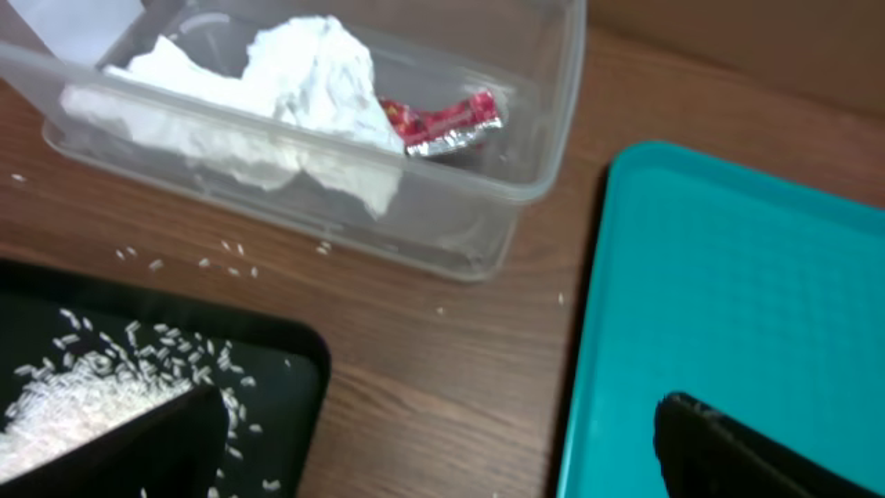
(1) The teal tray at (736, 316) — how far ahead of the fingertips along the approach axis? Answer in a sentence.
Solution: Along where the gripper points, the separation between its tips and the teal tray at (736, 316) is 19.1 centimeters.
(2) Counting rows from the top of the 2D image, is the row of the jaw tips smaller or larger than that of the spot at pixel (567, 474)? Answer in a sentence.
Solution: The row number is smaller for the jaw tips.
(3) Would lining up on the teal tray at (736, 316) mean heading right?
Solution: yes
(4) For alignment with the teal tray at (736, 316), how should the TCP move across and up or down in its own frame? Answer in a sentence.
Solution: It's 20.6 centimeters right and 10.7 centimeters down in the gripper's frame.
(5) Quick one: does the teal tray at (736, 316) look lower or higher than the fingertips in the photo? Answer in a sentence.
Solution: The teal tray at (736, 316) is higher in the photo.
